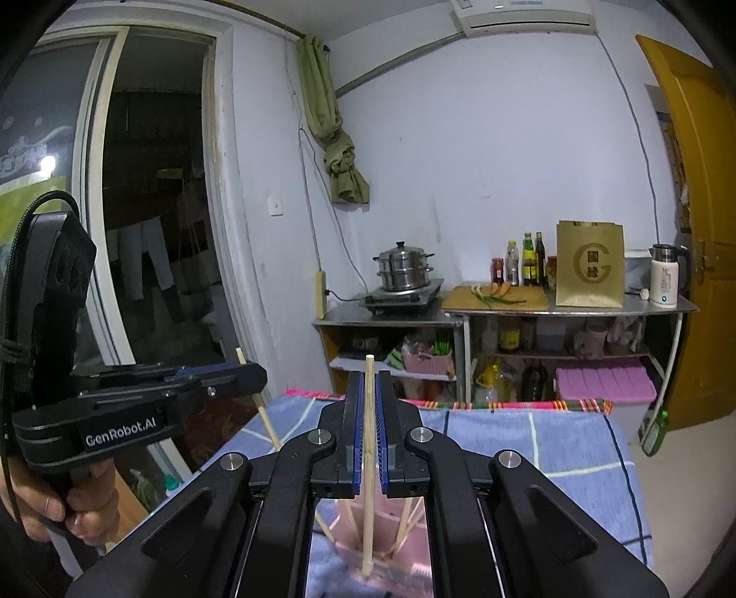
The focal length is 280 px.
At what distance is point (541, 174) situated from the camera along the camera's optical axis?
3.638 ft

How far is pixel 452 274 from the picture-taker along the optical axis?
1511mm

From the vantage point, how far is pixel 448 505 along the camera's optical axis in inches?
2.05

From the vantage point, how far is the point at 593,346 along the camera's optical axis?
1057 mm

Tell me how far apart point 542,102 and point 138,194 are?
10.802ft

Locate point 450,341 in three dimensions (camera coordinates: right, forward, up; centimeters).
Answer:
(36.8, 119.2, -14.0)

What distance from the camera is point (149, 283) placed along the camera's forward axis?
224.1cm

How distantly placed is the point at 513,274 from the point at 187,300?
3332 millimetres

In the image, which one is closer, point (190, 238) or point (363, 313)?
point (363, 313)

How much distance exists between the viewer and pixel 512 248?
1.280m

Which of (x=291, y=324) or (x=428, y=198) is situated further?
(x=428, y=198)

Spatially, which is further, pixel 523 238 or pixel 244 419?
pixel 244 419

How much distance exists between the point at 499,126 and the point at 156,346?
12.092 ft

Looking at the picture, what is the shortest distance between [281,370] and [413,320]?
0.648m

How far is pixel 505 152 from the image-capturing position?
116.6 centimetres

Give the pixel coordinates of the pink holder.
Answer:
(392, 553)

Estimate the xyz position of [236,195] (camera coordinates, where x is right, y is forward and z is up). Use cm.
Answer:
(-55.7, 105.9, 48.8)

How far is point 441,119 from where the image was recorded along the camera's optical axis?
125.8 cm
